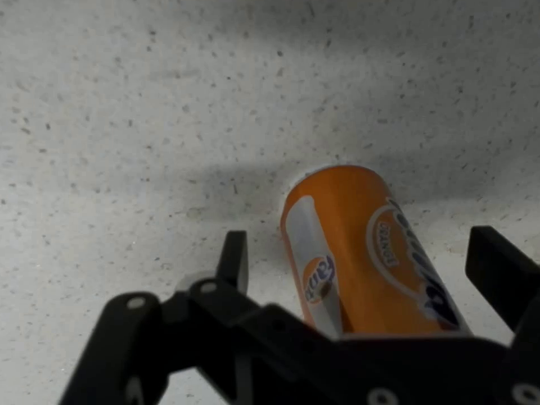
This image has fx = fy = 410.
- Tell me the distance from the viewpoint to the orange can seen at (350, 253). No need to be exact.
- 0.16 metres
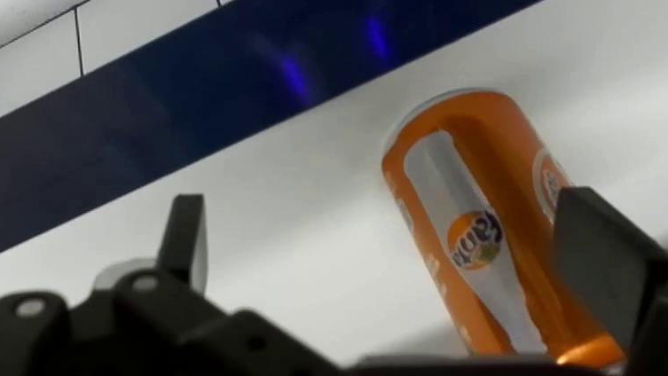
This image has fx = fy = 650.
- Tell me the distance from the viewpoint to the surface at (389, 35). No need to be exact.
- 0.23 metres
